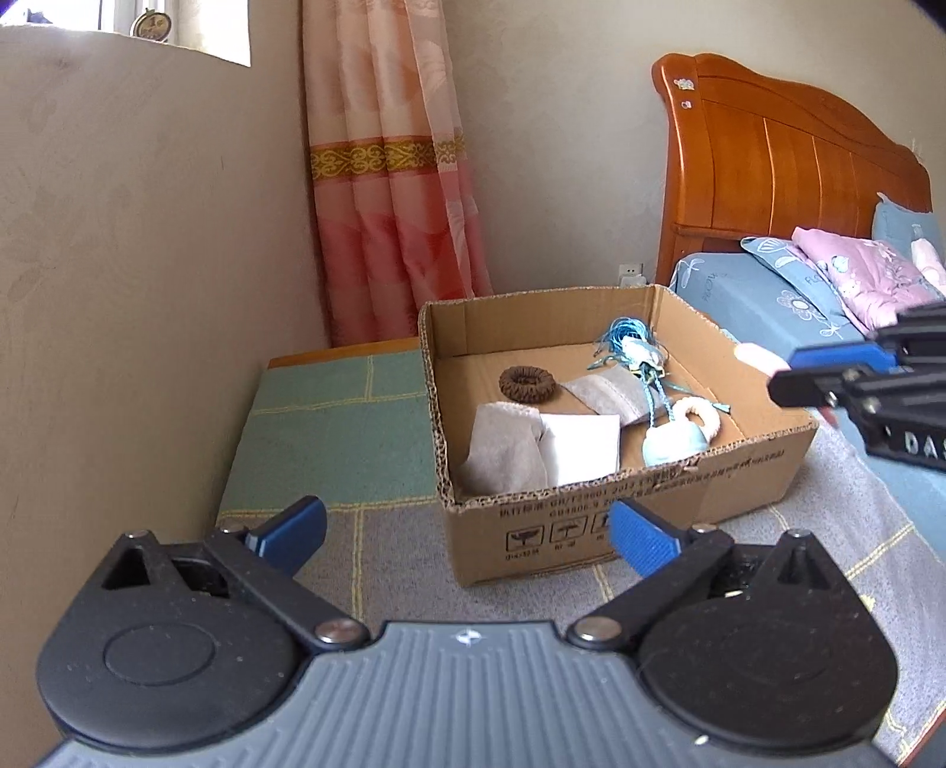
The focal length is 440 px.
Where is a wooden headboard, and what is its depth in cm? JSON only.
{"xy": [763, 156], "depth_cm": 95.0}
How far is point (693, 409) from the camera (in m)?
0.319
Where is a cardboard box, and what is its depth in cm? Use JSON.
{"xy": [471, 339], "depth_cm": 41.9}
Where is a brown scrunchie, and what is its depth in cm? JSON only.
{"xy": [530, 385], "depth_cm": 35.6}
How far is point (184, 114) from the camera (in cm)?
25.2
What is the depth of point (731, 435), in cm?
30.7
